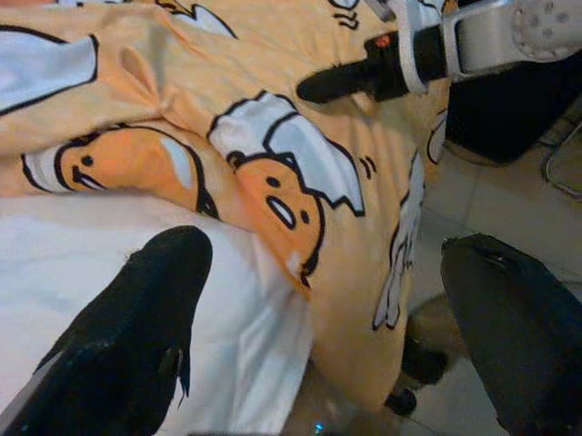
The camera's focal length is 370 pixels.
Input: In the actual world, point column 170, row 88 is how far from point column 69, row 292?
Output: Going straight from point column 170, row 88 to point column 69, row 292 covers 18.6 centimeters.
Input: What's the extra depth of point column 297, row 21 beyond point column 69, row 292?
Output: The difference in camera distance, point column 297, row 21 minus point column 69, row 292, is 17.7 centimeters.
Input: dist point column 297, row 21 to point column 431, row 68?
Output: The distance of point column 297, row 21 from point column 431, row 68 is about 21.8 centimeters.
Input: depth of point column 332, row 41
Output: Measured from the camera, point column 332, row 41 is 44.6 centimeters away.
